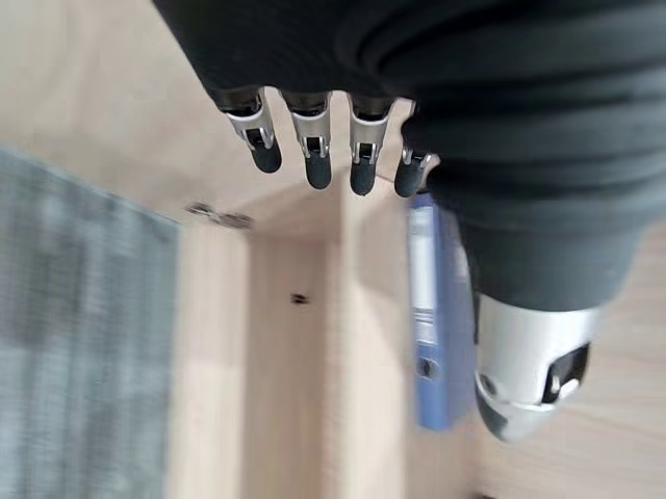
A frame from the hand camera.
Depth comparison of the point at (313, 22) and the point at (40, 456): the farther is the point at (40, 456).
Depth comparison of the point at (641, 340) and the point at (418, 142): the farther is the point at (641, 340).
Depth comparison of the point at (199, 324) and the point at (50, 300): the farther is the point at (199, 324).
